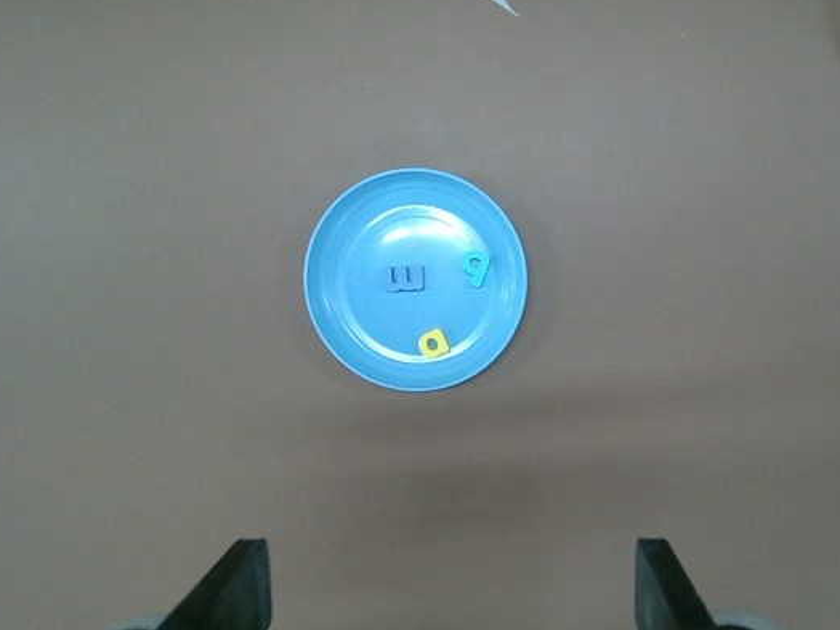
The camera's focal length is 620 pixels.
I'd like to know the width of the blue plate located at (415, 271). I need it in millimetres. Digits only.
198
